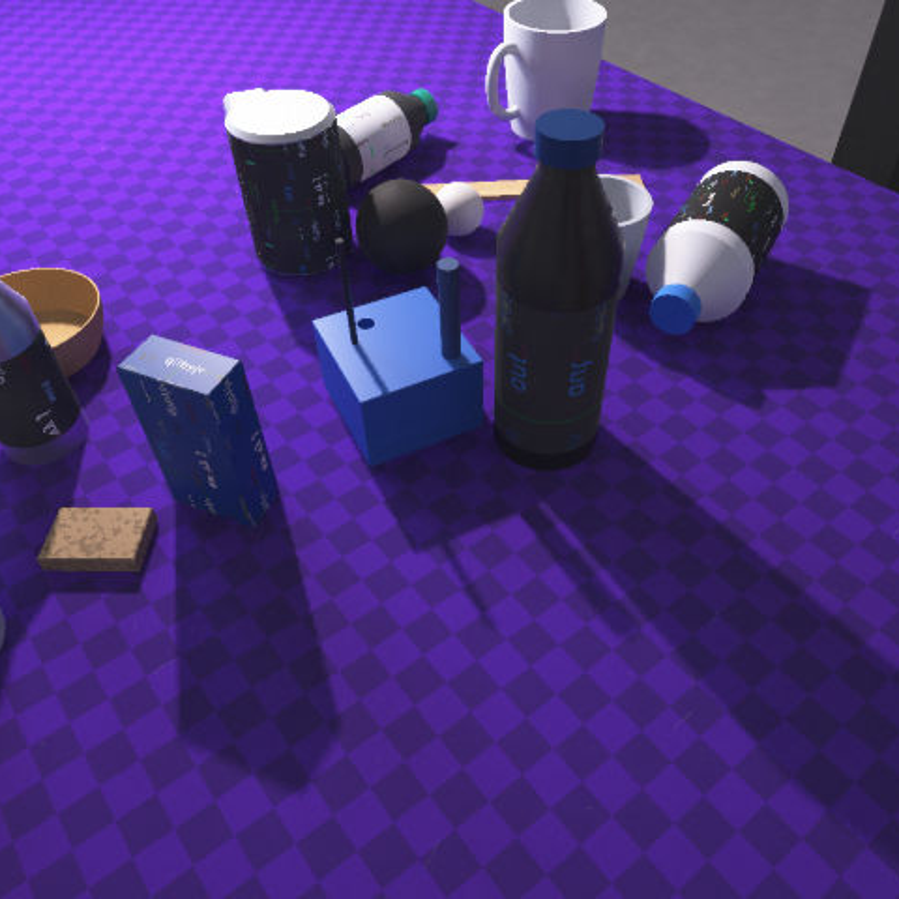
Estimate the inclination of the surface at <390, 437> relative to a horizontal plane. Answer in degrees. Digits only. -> 90
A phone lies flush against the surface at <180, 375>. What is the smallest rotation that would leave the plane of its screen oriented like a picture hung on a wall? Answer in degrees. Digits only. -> 89
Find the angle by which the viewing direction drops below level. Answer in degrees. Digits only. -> 47
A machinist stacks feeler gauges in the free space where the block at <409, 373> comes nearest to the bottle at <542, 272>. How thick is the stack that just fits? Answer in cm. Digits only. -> 0.7
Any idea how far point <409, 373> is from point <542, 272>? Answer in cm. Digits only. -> 11.1
